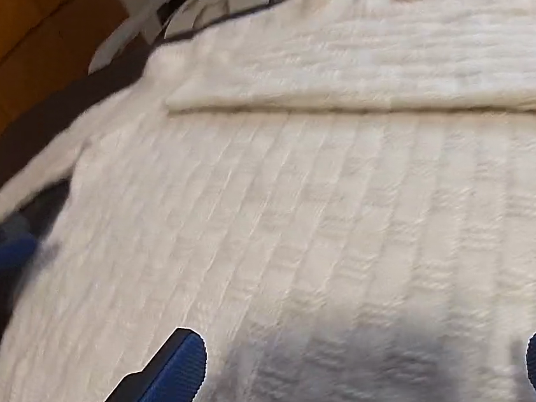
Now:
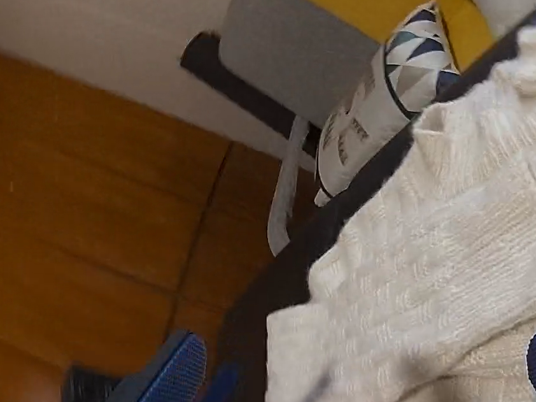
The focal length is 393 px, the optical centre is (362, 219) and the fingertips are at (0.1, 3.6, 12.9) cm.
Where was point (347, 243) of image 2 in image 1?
[198, 43]
